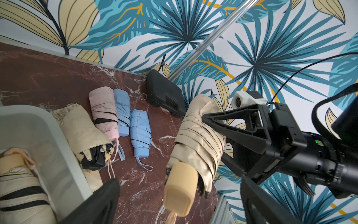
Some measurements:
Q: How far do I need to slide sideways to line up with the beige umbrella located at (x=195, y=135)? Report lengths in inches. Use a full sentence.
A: The TCP must translate sideways to align with the beige umbrella located at (x=195, y=135), by 0.9 inches to the right.
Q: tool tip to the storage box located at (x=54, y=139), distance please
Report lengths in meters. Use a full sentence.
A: From the fingertips, the distance to the storage box located at (x=54, y=139) comes to 0.191 meters.
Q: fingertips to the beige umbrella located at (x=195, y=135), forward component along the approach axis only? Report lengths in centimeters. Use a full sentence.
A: In the pointing direction, the distance still to close between the jaws and the beige umbrella located at (x=195, y=135) is 7.0 centimeters.
